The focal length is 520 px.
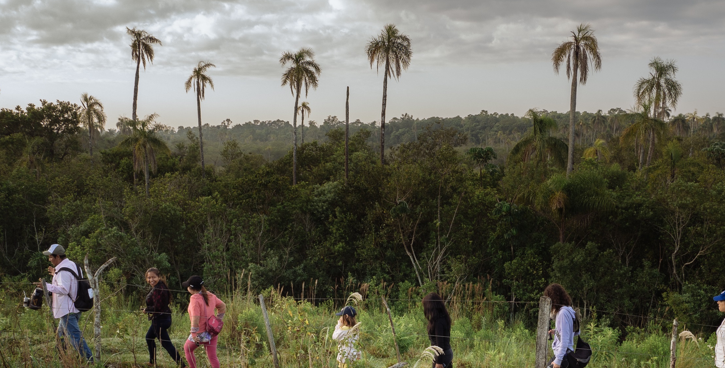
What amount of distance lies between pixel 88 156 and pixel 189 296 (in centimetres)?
2295

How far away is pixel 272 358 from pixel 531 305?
34.7 feet

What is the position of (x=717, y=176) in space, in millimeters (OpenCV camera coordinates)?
(11746, -242, 16722)

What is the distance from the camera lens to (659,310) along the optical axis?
13490 millimetres

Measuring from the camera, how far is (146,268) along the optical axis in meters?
15.0

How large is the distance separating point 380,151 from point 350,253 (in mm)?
12055

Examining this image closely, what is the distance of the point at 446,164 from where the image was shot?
17140 mm

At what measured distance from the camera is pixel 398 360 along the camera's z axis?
4.58m

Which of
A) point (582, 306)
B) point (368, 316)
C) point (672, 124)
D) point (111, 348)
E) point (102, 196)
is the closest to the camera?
point (111, 348)

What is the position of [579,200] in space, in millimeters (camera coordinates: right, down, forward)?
(6363, 501, 15033)

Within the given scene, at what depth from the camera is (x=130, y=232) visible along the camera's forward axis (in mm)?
16672

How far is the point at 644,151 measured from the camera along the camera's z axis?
1314 inches

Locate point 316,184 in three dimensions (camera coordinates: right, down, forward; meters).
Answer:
(-1.69, 0.04, 19.81)

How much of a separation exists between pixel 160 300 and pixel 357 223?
12178 mm

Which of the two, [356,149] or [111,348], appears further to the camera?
[356,149]

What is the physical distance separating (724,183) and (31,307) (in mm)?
15865

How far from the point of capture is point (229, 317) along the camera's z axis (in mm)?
7874

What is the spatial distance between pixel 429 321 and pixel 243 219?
13231mm

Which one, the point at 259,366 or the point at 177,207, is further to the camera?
the point at 177,207

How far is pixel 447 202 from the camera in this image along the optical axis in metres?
17.0

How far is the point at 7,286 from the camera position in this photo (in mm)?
12616

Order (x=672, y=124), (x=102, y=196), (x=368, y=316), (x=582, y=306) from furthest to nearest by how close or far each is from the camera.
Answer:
(x=672, y=124) → (x=102, y=196) → (x=582, y=306) → (x=368, y=316)

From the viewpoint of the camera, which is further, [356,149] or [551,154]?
[356,149]
